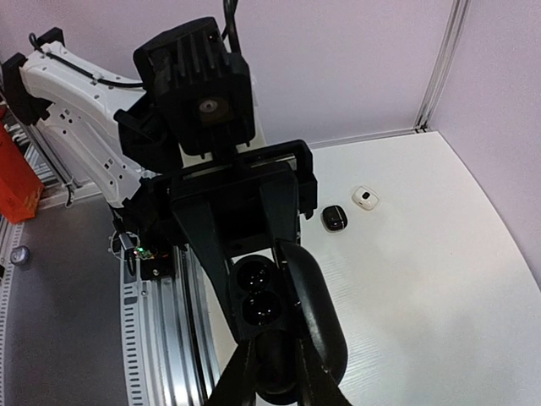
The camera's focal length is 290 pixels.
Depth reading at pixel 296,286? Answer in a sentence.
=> Along the camera's viewing axis, pixel 296,286 is 99 mm out.
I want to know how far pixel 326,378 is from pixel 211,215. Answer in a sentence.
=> The Euclidean distance from pixel 326,378 to pixel 211,215 measures 99 mm.
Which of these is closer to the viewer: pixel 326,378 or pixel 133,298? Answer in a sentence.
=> Between pixel 326,378 and pixel 133,298, the lens is nearest to pixel 326,378.
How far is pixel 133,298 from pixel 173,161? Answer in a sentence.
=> The 3D distance between pixel 133,298 and pixel 173,161 comes to 360 mm.
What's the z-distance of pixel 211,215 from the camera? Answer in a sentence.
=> Pixel 211,215 appears at a camera distance of 145 mm.
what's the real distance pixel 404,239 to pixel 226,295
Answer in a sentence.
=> Taking depth into account, pixel 404,239 and pixel 226,295 are 509 mm apart.
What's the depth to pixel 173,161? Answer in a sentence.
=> Relative to the camera, pixel 173,161 sits at a depth of 252 mm.
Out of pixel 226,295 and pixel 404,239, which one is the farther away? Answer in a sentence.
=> Checking pixel 226,295 against pixel 404,239, the farther from the camera turns out to be pixel 404,239.
